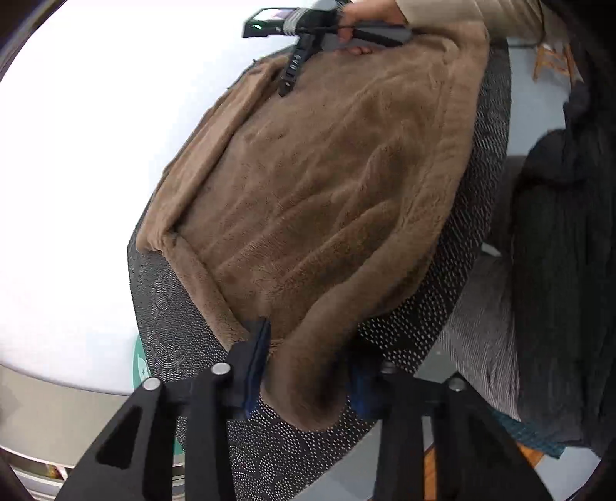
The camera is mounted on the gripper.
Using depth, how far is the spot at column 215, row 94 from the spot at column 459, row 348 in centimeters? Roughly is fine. 87
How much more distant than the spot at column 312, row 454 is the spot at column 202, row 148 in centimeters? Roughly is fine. 21
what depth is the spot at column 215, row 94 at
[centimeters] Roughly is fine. 58
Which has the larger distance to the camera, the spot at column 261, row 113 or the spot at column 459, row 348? spot at column 261, row 113
